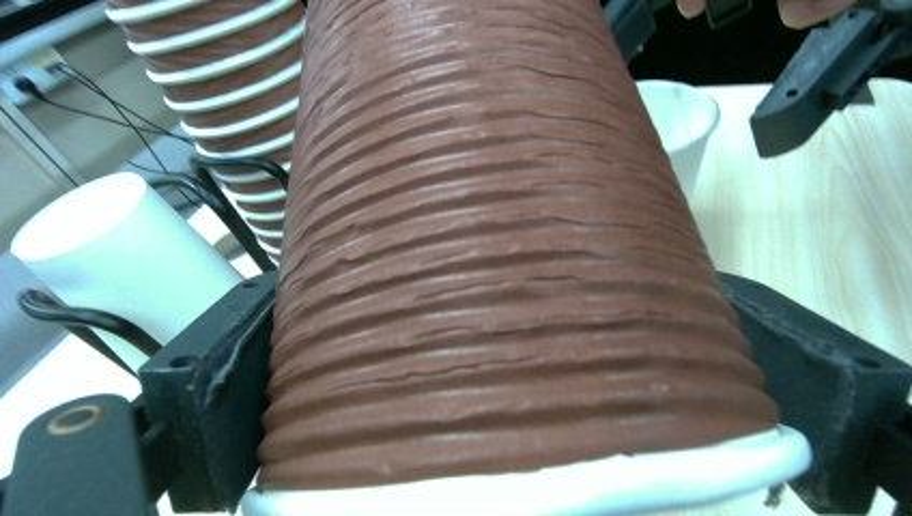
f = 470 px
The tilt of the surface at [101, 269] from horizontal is 82°.
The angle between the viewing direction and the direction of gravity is 48°.
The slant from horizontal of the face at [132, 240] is 83°.
